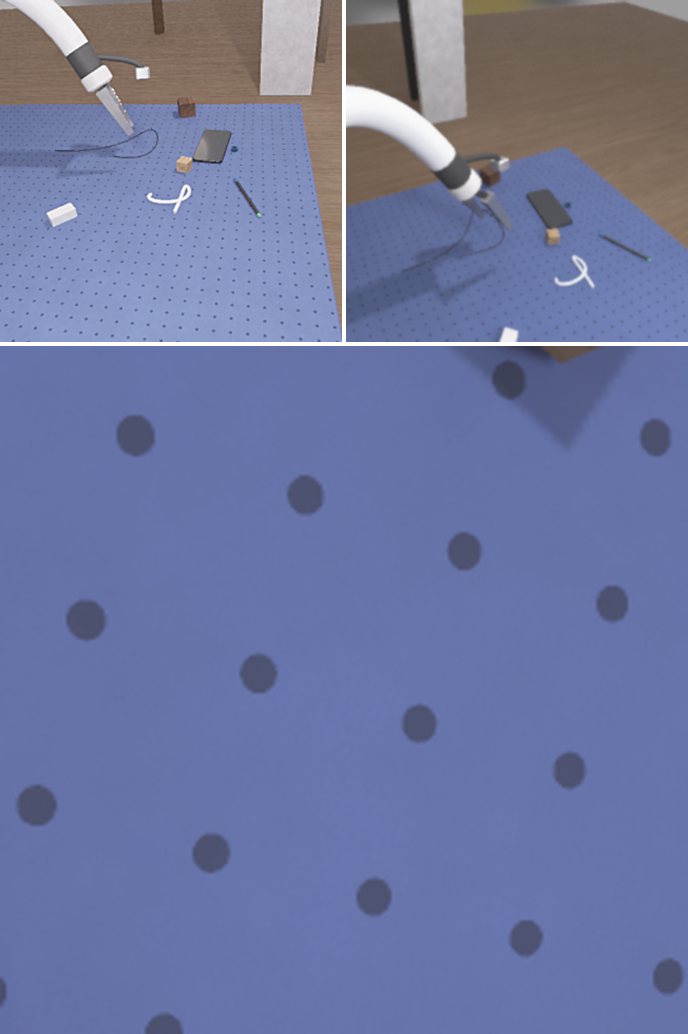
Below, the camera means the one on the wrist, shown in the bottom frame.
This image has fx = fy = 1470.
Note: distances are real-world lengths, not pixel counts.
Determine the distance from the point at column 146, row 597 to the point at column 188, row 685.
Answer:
approximately 1.3 cm
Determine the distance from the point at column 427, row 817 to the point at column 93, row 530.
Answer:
approximately 6.1 cm
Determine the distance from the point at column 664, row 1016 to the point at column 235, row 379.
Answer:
approximately 11.2 cm
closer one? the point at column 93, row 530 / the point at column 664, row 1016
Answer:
the point at column 93, row 530
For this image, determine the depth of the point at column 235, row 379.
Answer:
approximately 19.8 cm
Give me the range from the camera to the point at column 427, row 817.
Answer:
approximately 20.8 cm
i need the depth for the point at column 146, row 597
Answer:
approximately 19.2 cm
